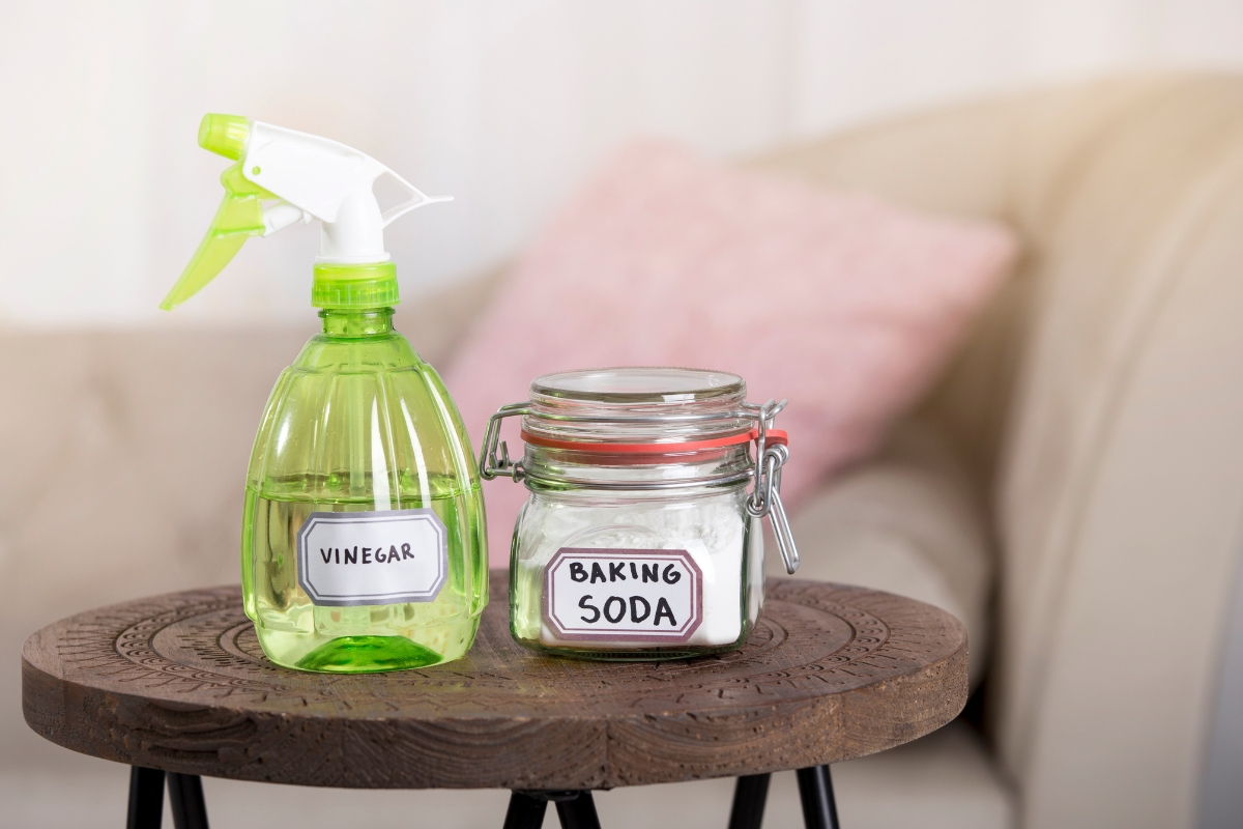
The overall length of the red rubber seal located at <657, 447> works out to 0.102 m.
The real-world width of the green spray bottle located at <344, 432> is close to 0.077 m.
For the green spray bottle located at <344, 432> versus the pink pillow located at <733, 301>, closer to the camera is the green spray bottle.
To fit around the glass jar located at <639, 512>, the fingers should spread 0.114 m.
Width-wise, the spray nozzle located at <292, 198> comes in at 0.087 m.
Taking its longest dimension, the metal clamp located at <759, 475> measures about 0.118 m.
